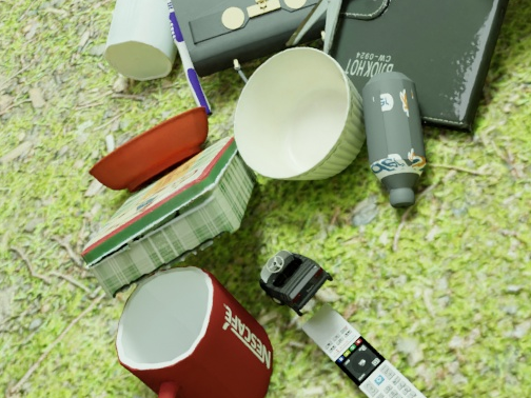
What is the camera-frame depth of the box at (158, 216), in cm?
77.9
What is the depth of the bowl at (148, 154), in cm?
88.8
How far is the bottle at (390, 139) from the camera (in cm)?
79.0
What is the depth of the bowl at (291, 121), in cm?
82.9
